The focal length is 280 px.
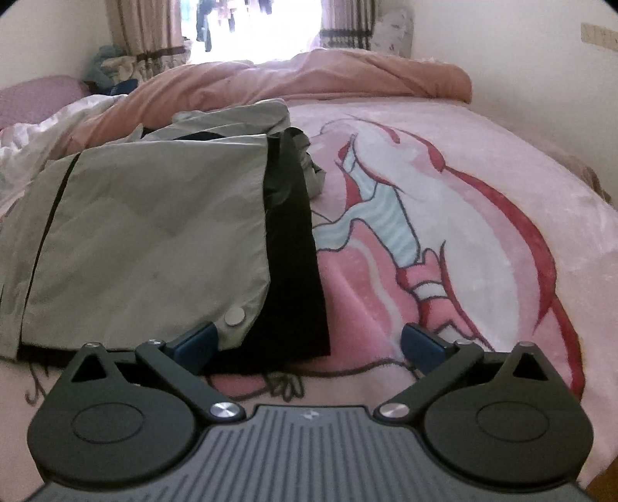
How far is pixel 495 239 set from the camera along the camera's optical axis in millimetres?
193

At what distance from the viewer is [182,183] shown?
0.18 meters

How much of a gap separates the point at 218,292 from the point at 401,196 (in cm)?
17.5

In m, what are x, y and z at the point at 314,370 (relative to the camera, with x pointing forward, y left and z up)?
(0.125, -0.003, -0.051)

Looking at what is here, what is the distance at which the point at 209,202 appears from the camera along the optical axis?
0.583ft

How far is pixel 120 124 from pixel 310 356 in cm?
84.7

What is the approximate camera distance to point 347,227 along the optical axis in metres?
0.21

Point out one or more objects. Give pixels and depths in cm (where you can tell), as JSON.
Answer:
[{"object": "pink blanket", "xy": [443, 231], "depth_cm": 20.1}, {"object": "wall", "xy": [540, 77]}, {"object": "rumpled pink duvet", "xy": [309, 77], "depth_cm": 71.5}]

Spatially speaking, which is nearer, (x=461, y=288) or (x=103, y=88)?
(x=461, y=288)

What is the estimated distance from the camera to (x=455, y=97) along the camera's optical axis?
0.76 metres

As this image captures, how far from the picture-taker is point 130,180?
0.18 metres

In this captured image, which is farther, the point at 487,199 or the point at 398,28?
the point at 398,28

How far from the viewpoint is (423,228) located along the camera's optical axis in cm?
20.5

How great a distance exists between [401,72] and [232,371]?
3.078ft

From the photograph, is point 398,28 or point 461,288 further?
point 398,28

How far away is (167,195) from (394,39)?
2.59 metres

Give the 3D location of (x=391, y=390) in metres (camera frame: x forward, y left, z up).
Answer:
(0.115, -0.037, -0.058)

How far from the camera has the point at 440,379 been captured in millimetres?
68
